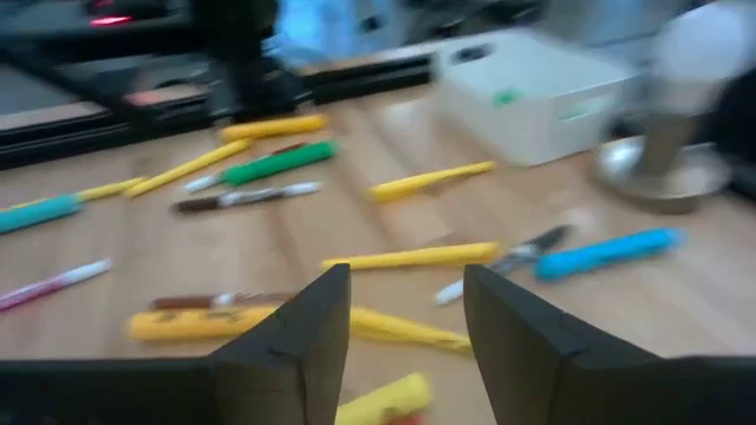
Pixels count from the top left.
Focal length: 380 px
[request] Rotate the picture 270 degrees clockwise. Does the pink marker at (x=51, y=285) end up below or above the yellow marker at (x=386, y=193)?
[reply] below
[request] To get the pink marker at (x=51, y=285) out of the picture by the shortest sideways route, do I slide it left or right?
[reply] left
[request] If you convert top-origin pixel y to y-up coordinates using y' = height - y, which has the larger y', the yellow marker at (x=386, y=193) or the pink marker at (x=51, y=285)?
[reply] the yellow marker
